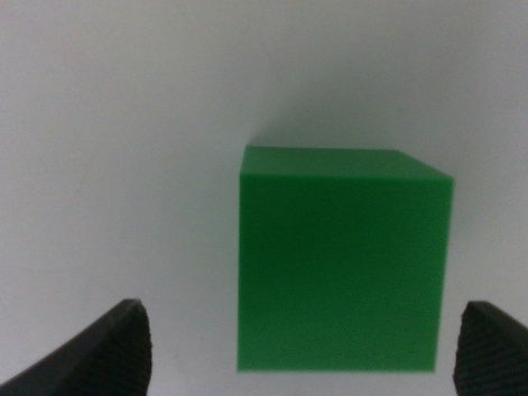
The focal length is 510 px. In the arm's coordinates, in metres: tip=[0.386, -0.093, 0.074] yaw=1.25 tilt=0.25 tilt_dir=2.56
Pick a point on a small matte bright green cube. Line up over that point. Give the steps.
Small matte bright green cube: at (340, 260)
Spot straight below the gripper: (301, 340)
Error right in the image ≈ 0.009 m
Error up in the image ≈ 0.019 m
Image right, in the arm's axes = (cos(yaw), sin(yaw)) = (cos(1.25), sin(1.25)) = (0.315, 0.949)
Image up, in the arm's axes = (-sin(yaw), cos(yaw)) = (-0.949, 0.315)
Move = error right × image right + error up × image up = 0.009 × (0.315, 0.949) + 0.019 × (-0.949, 0.315) = (-0.015, 0.015) m
Target = tip + move = (0.386, -0.093) + (-0.015, 0.015) = (0.371, -0.078) m
Distance to move = √((-0.015)² + 0.015²) = 0.021 m
Lined up to begin with (within 0.02 m)? 0.021 ≥ 0.02, so no
